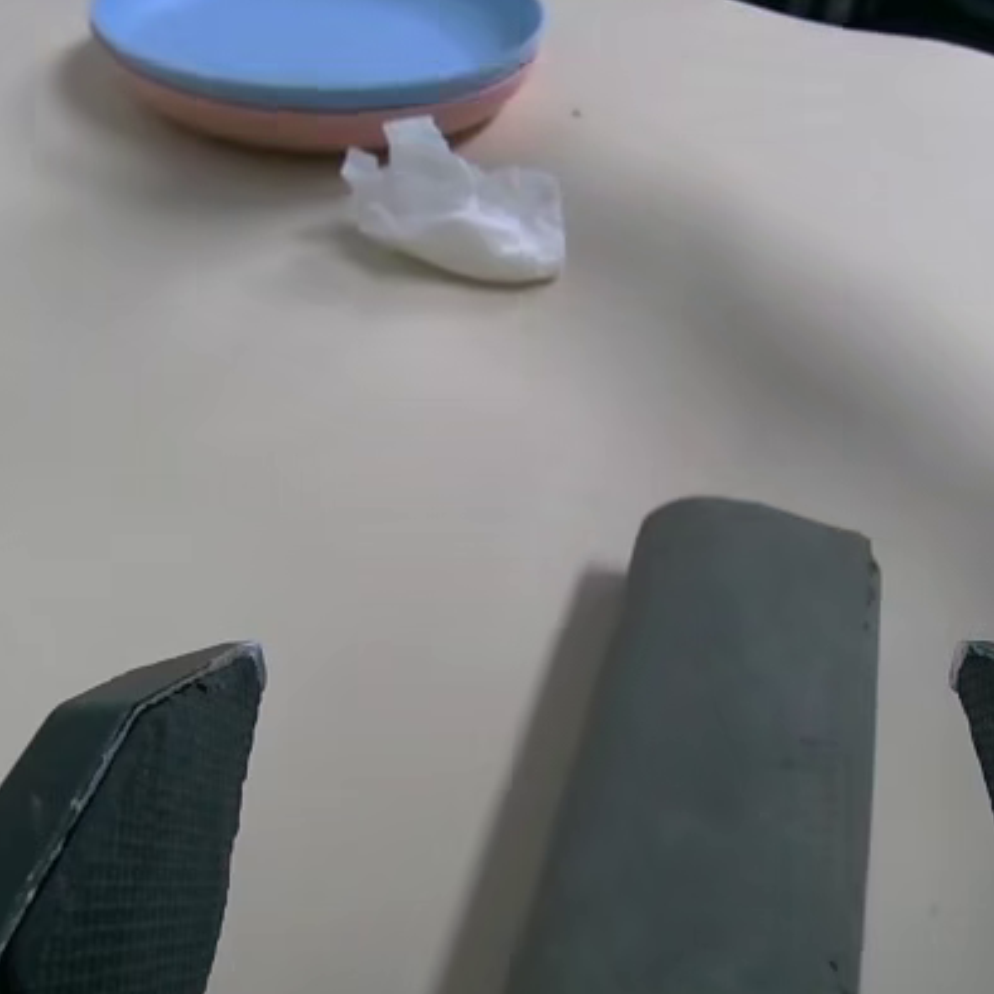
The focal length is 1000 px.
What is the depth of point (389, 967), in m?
0.179
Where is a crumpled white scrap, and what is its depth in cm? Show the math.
Location: (450, 210)
Edges: (346, 156), (564, 249)
Size in the image = sqrt((564 - 346)**2 + (249 - 156)**2) = 237 px
Real size ~ 8.1 cm
Distance from the camera = focal length * real size / size in the image = 1000 * 8.1 / 237 = 34.2 cm
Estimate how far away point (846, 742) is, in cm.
18.8
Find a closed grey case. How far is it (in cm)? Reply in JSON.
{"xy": [710, 843], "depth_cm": 16.8}
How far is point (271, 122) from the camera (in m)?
0.374
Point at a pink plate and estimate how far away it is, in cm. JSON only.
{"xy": [306, 122], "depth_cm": 37.4}
